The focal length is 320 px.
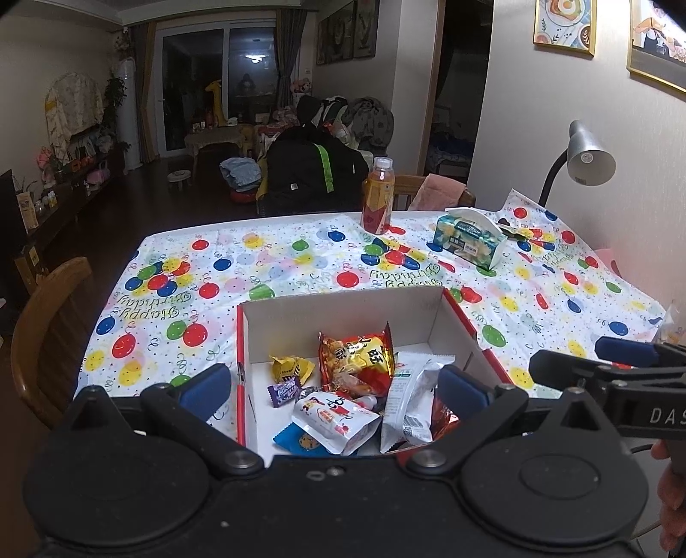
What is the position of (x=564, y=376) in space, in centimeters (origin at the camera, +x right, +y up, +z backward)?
(12.8, -4.7, -14.2)

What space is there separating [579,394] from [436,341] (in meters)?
0.400

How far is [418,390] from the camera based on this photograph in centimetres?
34.3

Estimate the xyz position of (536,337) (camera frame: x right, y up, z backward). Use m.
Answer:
(0.378, -0.085, -0.516)

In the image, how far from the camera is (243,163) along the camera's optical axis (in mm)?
2658

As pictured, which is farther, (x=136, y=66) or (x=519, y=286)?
(x=136, y=66)

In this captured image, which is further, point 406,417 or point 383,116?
point 383,116

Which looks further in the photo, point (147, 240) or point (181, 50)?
point (181, 50)

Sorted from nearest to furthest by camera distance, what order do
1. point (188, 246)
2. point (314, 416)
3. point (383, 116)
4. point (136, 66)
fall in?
point (314, 416) < point (188, 246) < point (383, 116) < point (136, 66)

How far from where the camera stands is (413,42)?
5.849 feet

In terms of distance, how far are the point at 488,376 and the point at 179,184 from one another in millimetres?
3480

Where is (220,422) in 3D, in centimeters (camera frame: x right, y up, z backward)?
(-14.6, -16.3, -35.9)

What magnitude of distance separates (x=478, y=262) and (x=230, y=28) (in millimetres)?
5129

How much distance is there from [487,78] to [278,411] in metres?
1.583

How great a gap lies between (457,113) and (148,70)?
463.4cm

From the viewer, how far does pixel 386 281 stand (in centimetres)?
62.7

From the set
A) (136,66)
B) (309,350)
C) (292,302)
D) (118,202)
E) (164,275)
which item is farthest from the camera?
(136,66)

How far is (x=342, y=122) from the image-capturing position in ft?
7.799

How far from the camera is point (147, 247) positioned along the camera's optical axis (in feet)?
2.245

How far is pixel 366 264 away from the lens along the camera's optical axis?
674 mm

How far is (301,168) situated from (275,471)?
2.184 metres

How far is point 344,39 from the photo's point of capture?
2.678m

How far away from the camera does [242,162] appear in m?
2.662
